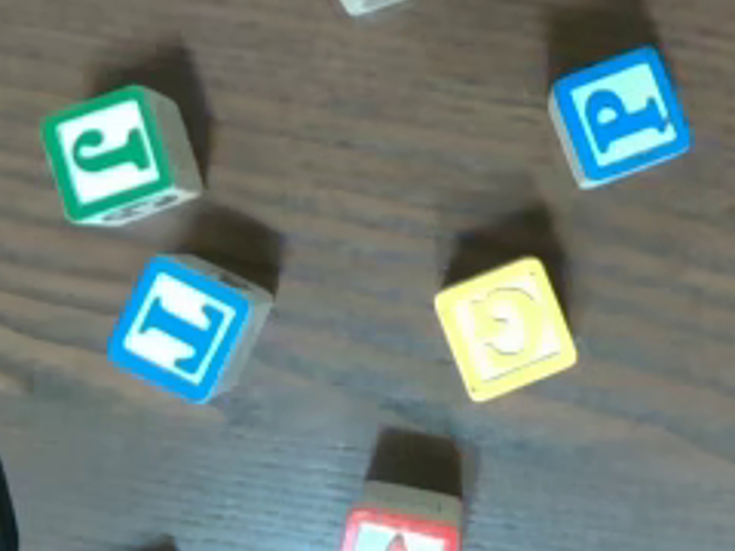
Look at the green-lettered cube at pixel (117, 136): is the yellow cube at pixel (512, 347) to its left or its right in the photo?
right
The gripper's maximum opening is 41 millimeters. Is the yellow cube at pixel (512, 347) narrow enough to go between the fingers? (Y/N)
Y
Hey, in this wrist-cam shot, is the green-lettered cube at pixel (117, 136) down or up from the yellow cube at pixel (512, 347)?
up
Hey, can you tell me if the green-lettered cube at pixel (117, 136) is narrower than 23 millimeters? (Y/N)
N
